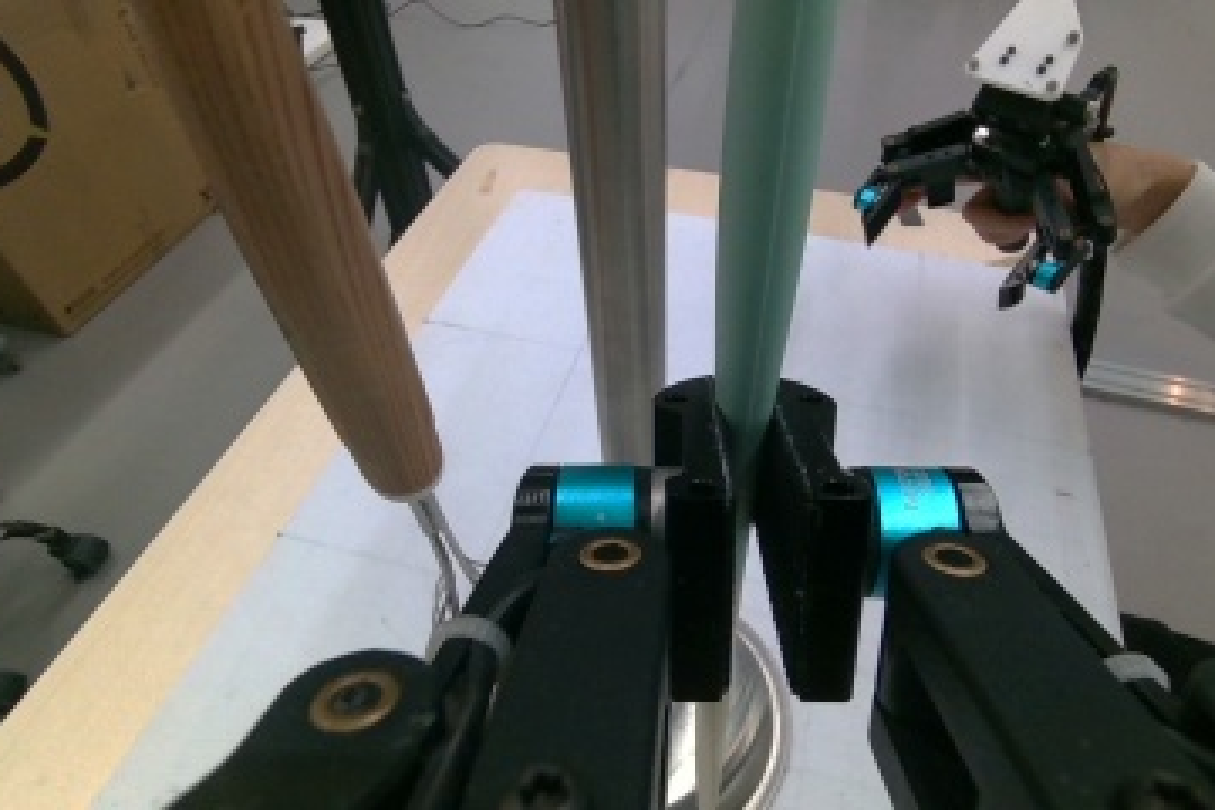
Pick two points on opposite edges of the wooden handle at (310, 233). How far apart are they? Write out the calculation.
Real span ≈ 1.7 cm
Edge pixels: (247, 259), (363, 213)
Apparent span = √((363 − 247)² + (259 − 213)²) = 125 px
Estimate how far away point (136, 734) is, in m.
0.38
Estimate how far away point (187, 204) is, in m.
1.65
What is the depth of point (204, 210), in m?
1.70
